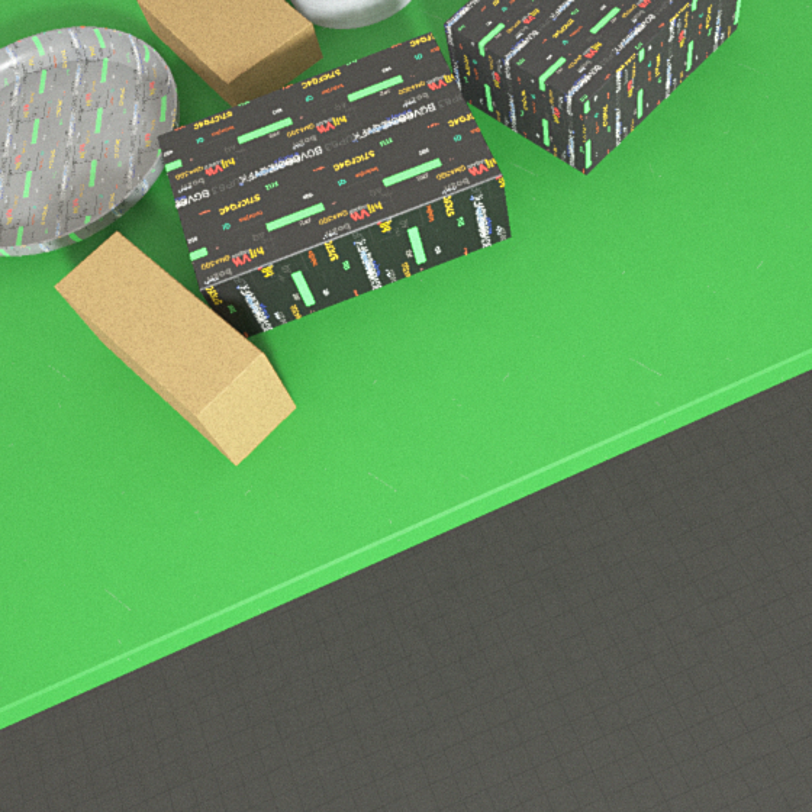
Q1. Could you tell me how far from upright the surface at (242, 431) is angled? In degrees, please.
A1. 0

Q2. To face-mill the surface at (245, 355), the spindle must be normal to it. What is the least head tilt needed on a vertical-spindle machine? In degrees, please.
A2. 1

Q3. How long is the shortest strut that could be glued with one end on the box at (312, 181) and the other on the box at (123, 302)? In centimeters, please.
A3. 0.6

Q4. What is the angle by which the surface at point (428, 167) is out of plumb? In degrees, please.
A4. 90

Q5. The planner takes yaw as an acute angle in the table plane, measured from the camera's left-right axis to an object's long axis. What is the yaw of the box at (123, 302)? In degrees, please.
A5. 44

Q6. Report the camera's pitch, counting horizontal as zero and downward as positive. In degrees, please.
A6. 61

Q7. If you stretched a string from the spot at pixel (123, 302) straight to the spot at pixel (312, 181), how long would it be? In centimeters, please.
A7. 15.1

